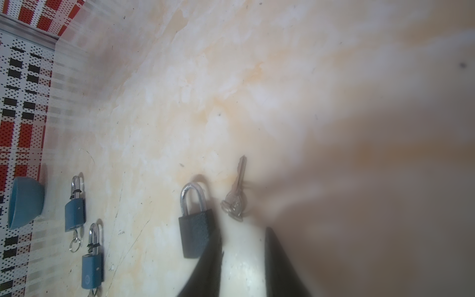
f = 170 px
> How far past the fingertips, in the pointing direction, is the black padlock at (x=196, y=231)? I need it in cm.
~1.9 cm
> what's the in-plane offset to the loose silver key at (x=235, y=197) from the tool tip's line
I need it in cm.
left: 0.3 cm / up: 0.4 cm
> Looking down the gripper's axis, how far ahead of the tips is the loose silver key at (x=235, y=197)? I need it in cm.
~2.8 cm
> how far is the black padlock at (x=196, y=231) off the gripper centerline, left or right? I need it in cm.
left: 3.0 cm
